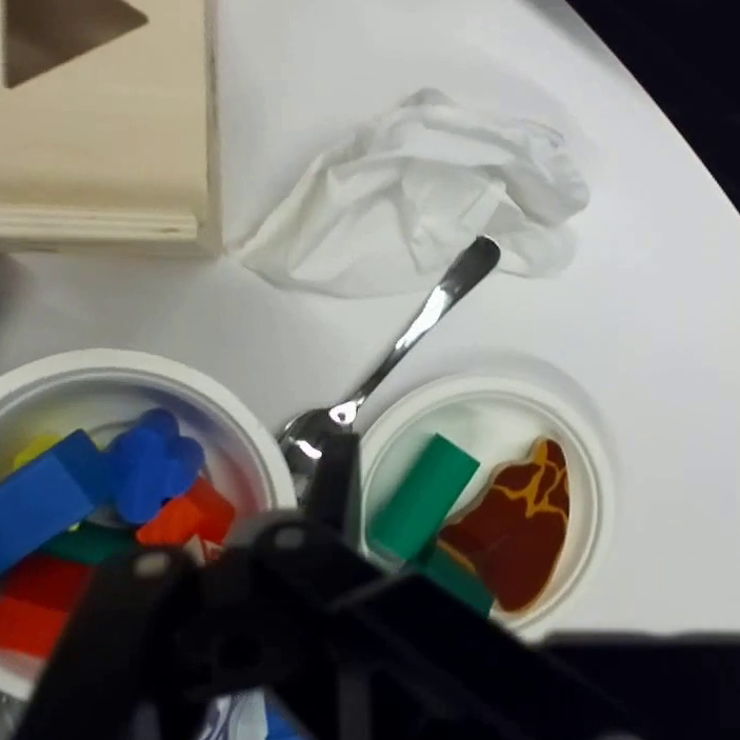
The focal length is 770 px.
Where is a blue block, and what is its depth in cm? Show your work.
Position in the image: (58, 486)
Edges: (6, 478), (48, 539)
Apparent span = √((48 − 6)² + (539 − 478)²) = 74 px
Actual span ≈ 2.9 cm
Depth = focal length × actual span ÷ apparent span = 770 × 2.9 ÷ 74 = 30.2 cm
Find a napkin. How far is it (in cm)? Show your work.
Position in the image: (445, 176)
Edges: (277, 207), (579, 171)
Apparent span = √((579 − 277)² + (207 − 171)²) = 304 px
Actual span ≈ 14.6 cm
Depth = focal length × actual span ÷ apparent span = 770 × 14.6 ÷ 304 = 37.0 cm
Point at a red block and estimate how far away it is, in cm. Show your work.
Position in the image: (48, 581)
Edges: (25, 653), (52, 557)
Apparent span = √((52 − 25)² + (653 − 557)²) = 100 px
Actual span ≈ 4.0 cm
Depth = focal length × actual span ÷ apparent span = 770 × 4.0 ÷ 100 = 30.8 cm
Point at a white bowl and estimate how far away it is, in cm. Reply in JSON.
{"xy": [91, 388], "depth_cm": 33.2}
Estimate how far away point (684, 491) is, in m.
0.448
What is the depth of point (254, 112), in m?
0.376
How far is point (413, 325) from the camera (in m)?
0.403
